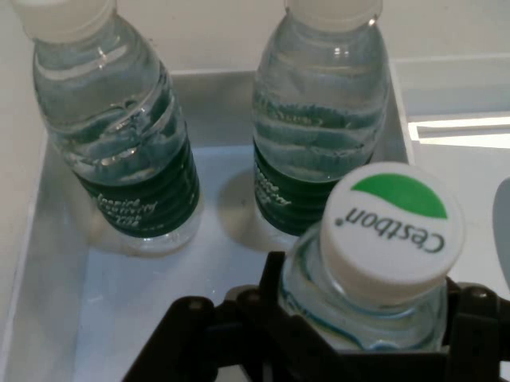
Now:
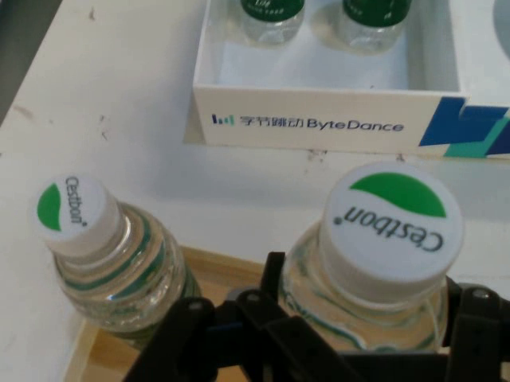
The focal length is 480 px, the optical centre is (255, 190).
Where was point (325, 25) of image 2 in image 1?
[239, 207]
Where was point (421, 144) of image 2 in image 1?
out of view
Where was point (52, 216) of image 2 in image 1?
out of view
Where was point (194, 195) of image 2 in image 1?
out of view
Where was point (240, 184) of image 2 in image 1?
out of view
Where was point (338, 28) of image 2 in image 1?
[254, 220]
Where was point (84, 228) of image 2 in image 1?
out of view
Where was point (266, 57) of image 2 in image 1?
[152, 275]
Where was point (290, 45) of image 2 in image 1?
[187, 250]
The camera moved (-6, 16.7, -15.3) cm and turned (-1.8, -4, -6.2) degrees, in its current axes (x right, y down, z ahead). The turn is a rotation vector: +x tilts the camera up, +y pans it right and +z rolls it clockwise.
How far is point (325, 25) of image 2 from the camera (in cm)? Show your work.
Same point in image 1: (239, 207)
Lens distortion: small
With the camera's turn undone = (239, 207) rotated by (1.8, 4, 6.2) degrees = (272, 192)
Parallax in y = 192 - 25 = 167 px
Pixels from centre = 192 - 190 = 2 px
Depth = (focal length * move down - pixels from centre * move ahead) / parallax = (480 * 16.7 - 2 * (-15.3)) / 167 = (8016 - (-30.6)) / 167 = 8046.6 / 167 = 48.2 cm
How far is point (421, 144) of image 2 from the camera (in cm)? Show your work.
Same point in image 1: out of view, so can't triangulate
Depth by eye: about 39.7 cm
